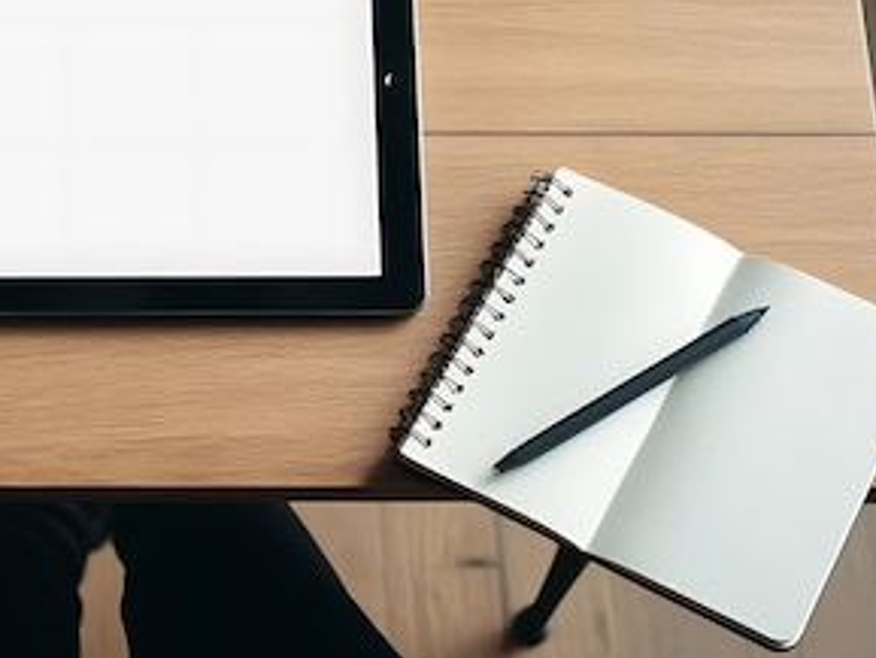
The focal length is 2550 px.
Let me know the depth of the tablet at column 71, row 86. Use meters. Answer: 1.109 m.
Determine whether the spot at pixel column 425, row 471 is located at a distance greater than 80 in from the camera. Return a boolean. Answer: False
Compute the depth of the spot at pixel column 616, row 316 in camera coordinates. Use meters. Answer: 1.084 m.
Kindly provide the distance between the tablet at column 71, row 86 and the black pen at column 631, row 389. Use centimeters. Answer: 27.1 cm.
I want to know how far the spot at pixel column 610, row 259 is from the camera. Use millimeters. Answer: 1091 mm.
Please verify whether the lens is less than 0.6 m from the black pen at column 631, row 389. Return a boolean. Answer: False
